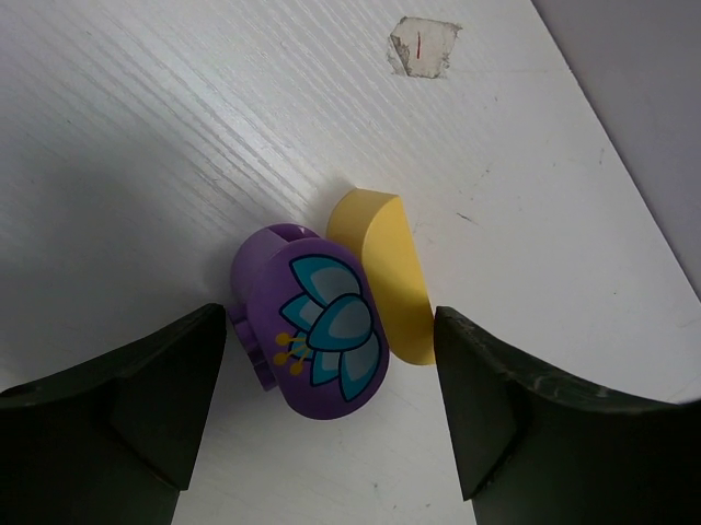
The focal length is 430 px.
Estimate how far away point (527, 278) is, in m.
0.207
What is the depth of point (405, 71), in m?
0.160
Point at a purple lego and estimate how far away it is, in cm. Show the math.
Pixel: (305, 319)
Edges: (243, 345), (371, 296)
Span in pixels = √((371 - 243)² + (345 - 296)²) = 137 px
Actual span ≈ 3.9 cm
Depth = focal length × actual span / span in pixels = 430 × 3.9 / 137 = 12.2 cm
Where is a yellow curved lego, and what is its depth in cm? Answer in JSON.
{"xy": [368, 223], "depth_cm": 13.3}
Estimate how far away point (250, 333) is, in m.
0.119
